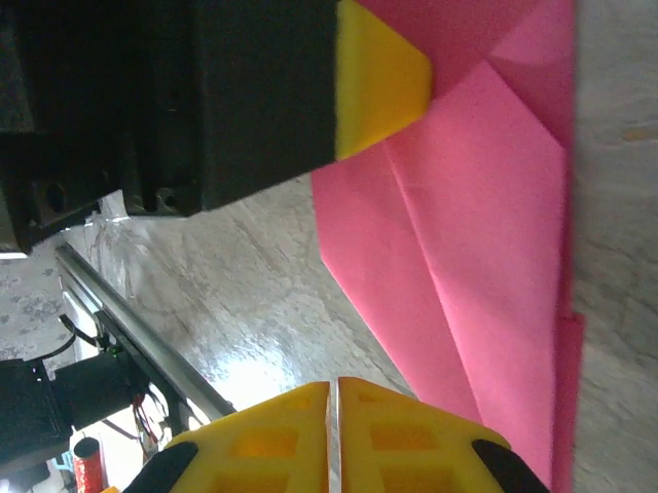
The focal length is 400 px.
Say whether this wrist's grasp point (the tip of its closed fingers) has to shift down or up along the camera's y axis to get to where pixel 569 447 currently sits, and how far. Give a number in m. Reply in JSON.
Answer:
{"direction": "down", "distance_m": 0.021}

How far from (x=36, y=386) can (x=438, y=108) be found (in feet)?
1.308

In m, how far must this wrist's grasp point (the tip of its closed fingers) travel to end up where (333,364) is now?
0.087

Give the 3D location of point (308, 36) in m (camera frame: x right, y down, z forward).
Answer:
(-0.005, -0.045, 0.086)

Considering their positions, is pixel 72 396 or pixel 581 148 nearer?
pixel 581 148

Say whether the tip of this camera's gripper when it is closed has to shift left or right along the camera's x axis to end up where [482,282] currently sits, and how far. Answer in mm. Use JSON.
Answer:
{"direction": "right", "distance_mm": 44}

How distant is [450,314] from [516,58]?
76 millimetres

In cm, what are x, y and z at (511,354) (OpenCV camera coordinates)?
(5.3, 3.2, 11.7)

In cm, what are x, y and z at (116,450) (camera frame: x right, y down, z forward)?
(-31.3, 29.9, 58.2)

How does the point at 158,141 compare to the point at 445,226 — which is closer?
the point at 158,141

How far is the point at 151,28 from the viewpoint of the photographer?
86 mm

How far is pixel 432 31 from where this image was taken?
0.113 meters

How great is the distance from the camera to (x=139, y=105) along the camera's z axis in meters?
0.094

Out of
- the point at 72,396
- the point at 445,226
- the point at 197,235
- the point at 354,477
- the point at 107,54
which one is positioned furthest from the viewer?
the point at 72,396

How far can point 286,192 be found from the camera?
6.93 inches

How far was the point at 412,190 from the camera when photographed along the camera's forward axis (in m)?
0.129

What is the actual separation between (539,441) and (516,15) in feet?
0.382

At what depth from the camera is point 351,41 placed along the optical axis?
0.088 meters

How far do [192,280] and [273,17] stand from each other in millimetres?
213

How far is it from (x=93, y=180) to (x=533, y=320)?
0.389 ft

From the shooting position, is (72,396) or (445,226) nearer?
(445,226)

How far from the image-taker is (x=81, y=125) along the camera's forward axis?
0.077 metres

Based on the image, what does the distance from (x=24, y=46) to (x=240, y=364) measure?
0.690 ft

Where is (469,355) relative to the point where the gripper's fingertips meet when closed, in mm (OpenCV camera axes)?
(43, -1, 34)

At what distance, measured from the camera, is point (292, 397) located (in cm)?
8.1

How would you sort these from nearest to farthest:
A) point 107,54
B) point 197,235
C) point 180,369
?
point 107,54, point 197,235, point 180,369

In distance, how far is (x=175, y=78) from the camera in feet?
0.298
